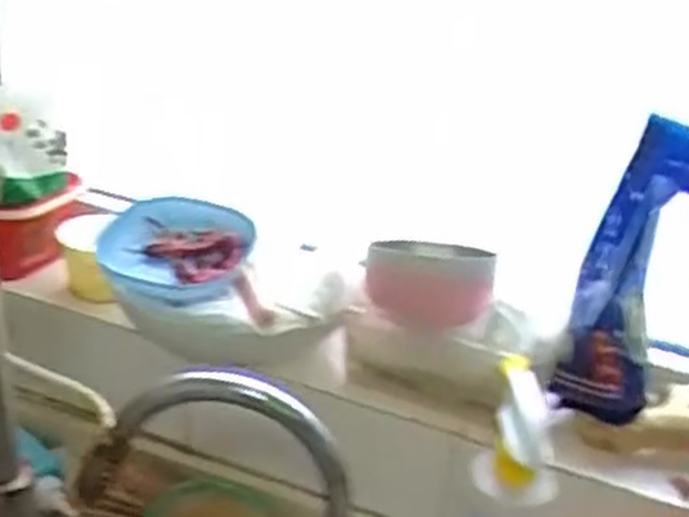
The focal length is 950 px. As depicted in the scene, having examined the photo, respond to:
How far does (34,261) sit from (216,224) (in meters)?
0.188

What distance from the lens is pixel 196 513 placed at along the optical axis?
83.9cm

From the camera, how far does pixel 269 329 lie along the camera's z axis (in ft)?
2.643

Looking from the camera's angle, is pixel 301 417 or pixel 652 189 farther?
pixel 652 189

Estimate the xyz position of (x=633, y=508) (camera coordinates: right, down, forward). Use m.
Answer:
(0.233, 0.202, 0.767)

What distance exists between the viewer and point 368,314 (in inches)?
31.45

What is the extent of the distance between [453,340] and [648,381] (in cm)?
17.7

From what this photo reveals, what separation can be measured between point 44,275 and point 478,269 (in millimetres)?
447

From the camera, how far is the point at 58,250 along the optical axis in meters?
0.932

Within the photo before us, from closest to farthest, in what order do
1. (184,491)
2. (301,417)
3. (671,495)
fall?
(301,417) → (671,495) → (184,491)

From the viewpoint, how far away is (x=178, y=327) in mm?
866

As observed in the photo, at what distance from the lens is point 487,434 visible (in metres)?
0.767

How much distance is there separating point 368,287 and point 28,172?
1.242 ft

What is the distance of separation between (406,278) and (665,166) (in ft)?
0.750

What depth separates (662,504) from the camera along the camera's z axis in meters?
0.754

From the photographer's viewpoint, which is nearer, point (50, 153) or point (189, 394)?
point (189, 394)

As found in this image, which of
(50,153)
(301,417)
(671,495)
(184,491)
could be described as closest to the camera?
(301,417)

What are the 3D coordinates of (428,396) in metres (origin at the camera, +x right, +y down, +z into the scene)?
(0.071, 0.116, 0.798)

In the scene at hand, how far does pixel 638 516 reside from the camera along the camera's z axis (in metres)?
0.767

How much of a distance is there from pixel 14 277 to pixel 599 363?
1.847 feet

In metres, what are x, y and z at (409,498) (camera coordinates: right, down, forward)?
(0.055, 0.203, 0.804)

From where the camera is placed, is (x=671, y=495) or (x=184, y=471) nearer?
(x=671, y=495)

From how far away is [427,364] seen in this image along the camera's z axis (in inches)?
31.48
